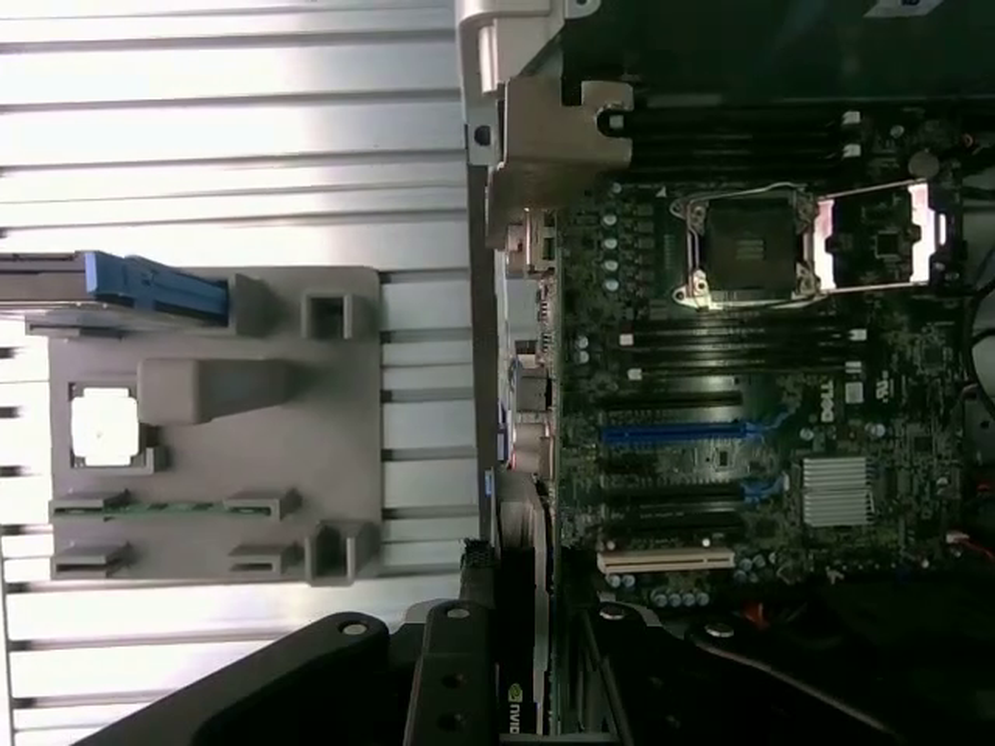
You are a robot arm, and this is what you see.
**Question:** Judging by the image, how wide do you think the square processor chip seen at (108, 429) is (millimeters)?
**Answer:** Around 45 mm

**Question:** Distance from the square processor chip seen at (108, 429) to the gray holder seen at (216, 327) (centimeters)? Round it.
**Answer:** Around 10 cm

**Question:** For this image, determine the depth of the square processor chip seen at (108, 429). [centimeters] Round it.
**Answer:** Around 39 cm

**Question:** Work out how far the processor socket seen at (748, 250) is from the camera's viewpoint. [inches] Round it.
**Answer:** Around 15 in

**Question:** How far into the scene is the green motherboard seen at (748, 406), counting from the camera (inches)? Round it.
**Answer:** Around 16 in

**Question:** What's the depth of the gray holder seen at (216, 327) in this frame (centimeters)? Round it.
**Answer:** Around 37 cm

